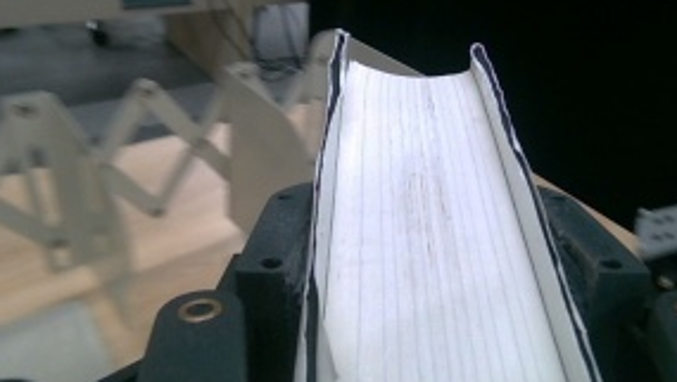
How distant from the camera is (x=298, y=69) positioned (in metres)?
2.020

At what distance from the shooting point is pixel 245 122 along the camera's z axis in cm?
35.7

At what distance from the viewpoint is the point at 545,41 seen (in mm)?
1135

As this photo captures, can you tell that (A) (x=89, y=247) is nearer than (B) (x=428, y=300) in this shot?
No

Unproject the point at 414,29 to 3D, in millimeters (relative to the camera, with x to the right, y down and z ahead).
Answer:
(231, -487, 1544)

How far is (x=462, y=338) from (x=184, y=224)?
0.400 meters

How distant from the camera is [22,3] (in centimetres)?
126.8

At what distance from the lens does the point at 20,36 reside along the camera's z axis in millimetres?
1850

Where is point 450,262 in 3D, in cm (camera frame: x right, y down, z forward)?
(1.9, 1.2, 8.8)

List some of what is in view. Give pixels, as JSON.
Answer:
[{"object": "rack", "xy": [36, 183]}]

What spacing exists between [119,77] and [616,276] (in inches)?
73.72

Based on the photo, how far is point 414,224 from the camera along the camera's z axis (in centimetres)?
9.4

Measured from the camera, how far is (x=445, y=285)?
8.4 centimetres

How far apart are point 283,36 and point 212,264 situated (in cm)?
167.9

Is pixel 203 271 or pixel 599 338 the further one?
pixel 203 271

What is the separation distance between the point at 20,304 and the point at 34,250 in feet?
0.177

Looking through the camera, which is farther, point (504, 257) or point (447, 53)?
point (447, 53)

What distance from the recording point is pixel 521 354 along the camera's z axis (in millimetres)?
74
